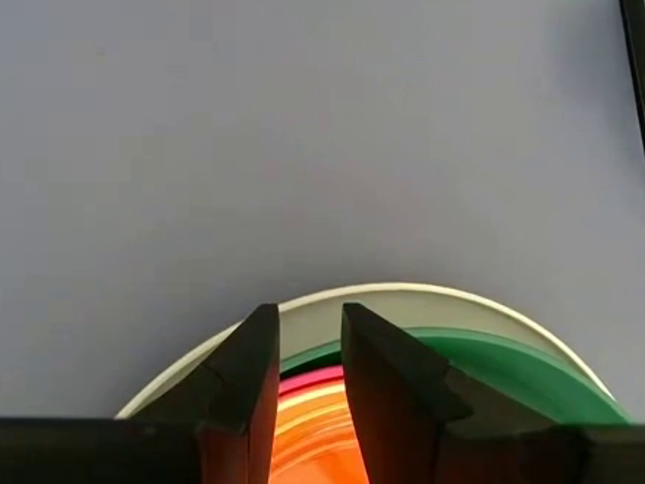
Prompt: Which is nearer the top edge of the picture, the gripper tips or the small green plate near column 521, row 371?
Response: the gripper tips

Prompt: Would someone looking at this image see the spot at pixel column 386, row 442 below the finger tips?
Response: yes

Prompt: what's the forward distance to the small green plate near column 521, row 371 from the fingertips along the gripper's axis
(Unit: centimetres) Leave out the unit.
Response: 5.2

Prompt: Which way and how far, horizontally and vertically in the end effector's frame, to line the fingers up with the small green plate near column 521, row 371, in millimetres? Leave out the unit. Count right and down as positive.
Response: (85, 50)

